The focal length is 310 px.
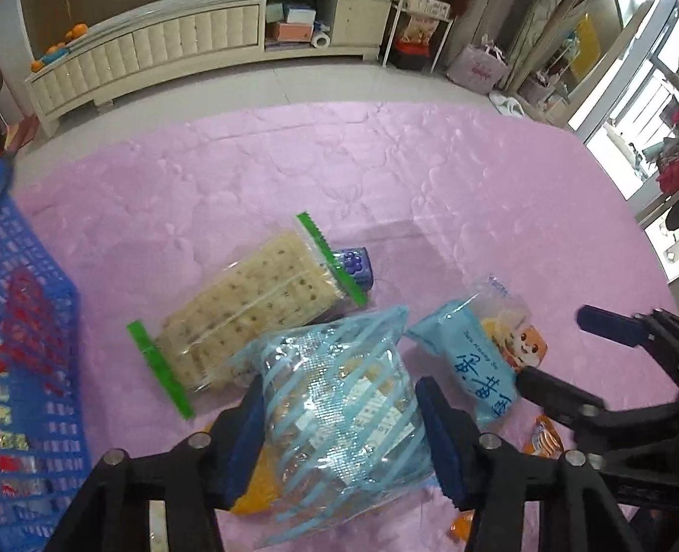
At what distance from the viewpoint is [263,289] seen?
0.17m

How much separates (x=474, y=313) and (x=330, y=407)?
116 millimetres

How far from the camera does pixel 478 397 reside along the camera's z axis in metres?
0.15

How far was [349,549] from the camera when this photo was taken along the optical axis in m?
0.12

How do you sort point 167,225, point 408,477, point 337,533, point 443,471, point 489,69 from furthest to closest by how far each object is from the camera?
1. point 489,69
2. point 167,225
3. point 337,533
4. point 408,477
5. point 443,471

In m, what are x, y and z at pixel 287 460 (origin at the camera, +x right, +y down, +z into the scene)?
(-0.019, 0.064, 0.092)

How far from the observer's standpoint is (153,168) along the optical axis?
237mm

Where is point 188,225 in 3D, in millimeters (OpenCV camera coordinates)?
(-115, -41, 213)

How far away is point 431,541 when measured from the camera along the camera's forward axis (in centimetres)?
13.1

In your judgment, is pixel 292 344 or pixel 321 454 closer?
pixel 321 454

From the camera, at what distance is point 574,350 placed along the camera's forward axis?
0.682ft

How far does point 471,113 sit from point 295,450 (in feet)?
1.44

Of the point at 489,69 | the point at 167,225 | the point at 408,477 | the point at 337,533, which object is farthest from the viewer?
the point at 489,69

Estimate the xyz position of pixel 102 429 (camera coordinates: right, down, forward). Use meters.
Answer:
(-0.154, 0.094, 0.135)

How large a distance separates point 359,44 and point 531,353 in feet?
5.11

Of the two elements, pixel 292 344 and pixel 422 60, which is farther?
pixel 422 60

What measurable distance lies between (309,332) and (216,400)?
88mm

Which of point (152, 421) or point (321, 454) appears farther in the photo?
point (152, 421)

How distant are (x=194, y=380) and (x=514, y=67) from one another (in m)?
2.01

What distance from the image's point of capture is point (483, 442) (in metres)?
0.07

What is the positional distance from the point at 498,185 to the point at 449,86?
1.42m

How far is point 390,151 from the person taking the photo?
281mm

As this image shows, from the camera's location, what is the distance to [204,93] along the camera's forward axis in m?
1.00
